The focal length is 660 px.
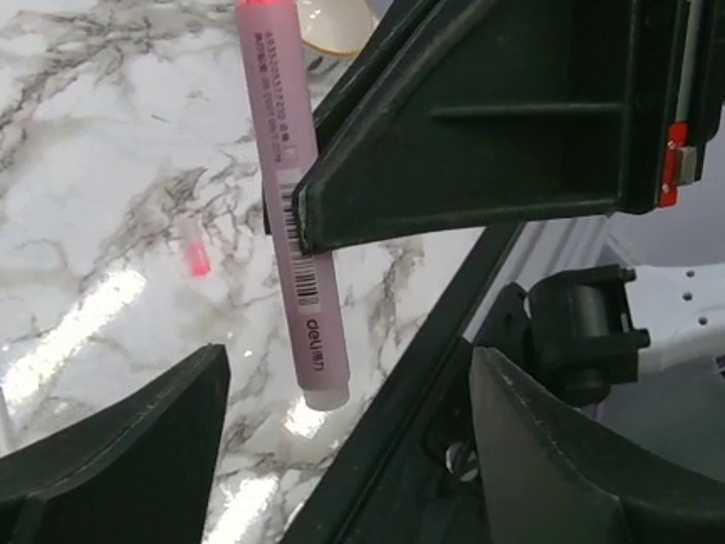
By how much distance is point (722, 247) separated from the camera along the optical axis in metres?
0.705

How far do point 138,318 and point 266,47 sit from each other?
0.337 metres

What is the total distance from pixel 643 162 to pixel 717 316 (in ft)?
1.018

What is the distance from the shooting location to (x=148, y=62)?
0.507 metres

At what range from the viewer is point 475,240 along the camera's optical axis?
24.36 inches

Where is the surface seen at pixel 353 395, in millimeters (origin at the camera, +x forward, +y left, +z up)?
(478, 7, -90)

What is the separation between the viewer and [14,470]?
8.0 cm

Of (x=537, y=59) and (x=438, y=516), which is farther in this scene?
(x=438, y=516)

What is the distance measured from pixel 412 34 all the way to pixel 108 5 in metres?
0.451

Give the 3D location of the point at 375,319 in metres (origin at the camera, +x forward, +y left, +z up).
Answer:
(0.517, -0.010, -0.038)

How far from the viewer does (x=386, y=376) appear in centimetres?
50.0

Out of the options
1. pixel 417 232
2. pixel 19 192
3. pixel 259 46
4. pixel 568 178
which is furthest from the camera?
pixel 19 192

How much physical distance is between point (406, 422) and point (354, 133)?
397mm

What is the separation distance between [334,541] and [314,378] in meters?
0.331

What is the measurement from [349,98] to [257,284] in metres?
0.351

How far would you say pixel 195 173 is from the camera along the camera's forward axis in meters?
0.487

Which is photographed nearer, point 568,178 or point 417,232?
point 417,232

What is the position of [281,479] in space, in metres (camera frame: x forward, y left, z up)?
(0.423, 0.052, -0.134)

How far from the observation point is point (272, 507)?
1.355 feet

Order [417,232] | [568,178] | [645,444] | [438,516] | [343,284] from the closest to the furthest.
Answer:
1. [417,232]
2. [568,178]
3. [438,516]
4. [343,284]
5. [645,444]

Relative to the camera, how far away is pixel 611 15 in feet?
0.469

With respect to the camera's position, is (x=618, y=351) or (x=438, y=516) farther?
(x=438, y=516)

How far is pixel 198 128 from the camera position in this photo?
0.505 meters
